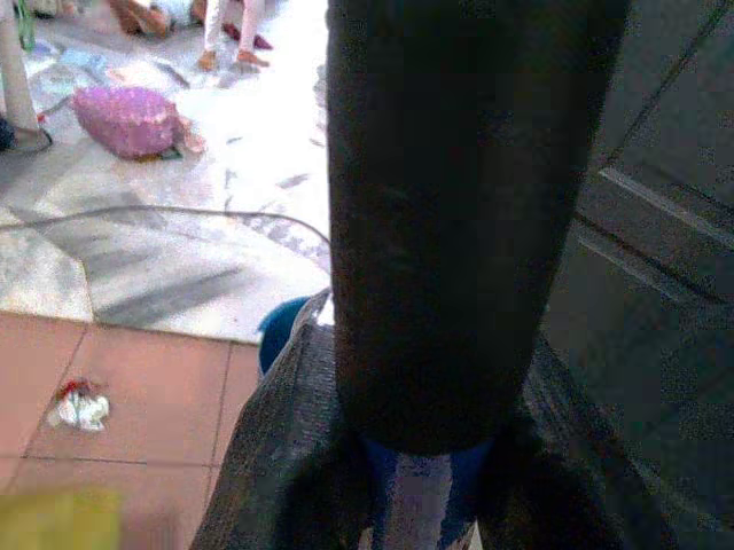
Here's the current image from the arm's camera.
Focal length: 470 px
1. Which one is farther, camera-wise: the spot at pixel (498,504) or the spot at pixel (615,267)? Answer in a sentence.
The spot at pixel (615,267) is further away.
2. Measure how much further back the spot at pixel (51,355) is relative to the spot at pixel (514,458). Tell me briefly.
Just about 812mm.
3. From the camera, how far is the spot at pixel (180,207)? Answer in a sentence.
It's 1269mm away.
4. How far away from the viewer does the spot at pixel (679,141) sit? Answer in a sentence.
The camera is 623mm from the spot at pixel (679,141).
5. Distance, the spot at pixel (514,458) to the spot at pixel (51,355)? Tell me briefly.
1025mm or so.
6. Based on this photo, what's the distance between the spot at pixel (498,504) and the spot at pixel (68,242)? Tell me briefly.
1233mm
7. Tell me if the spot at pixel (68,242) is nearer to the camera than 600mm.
no
